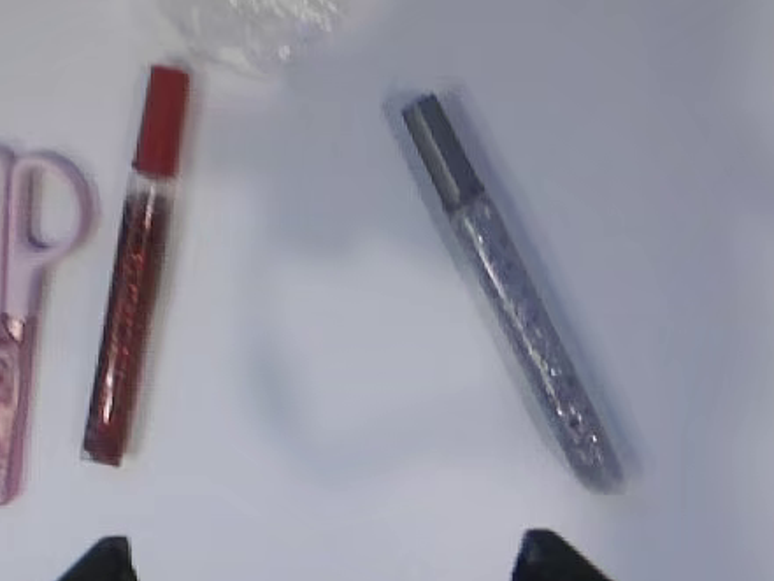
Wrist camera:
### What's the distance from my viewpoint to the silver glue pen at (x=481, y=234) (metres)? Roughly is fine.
roughly 0.26 metres

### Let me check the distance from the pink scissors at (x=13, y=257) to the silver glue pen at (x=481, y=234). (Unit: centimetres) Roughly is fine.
roughly 16 centimetres

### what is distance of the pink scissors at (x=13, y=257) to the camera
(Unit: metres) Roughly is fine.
roughly 0.29 metres

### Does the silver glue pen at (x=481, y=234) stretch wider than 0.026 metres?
no

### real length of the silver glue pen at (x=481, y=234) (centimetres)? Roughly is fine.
roughly 13 centimetres

